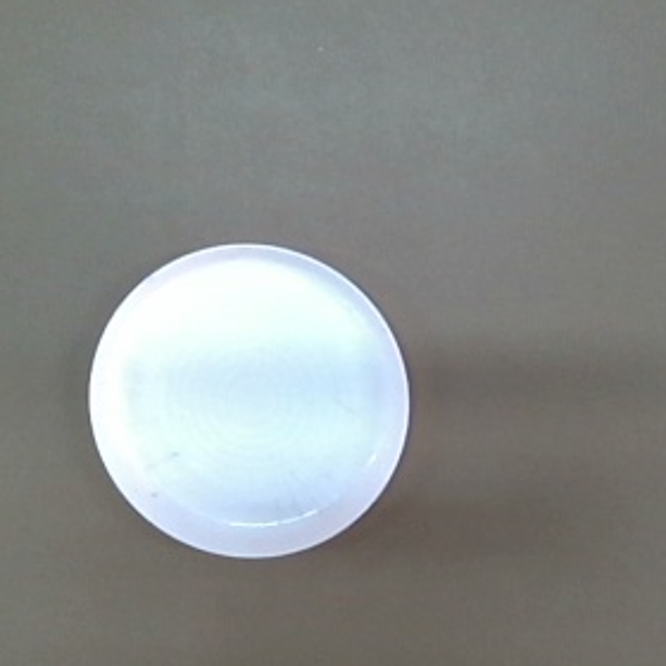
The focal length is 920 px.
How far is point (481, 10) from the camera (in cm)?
50.2
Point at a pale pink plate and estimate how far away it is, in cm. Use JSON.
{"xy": [250, 400], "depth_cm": 54.5}
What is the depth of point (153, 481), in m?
0.554
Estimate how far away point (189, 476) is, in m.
0.555
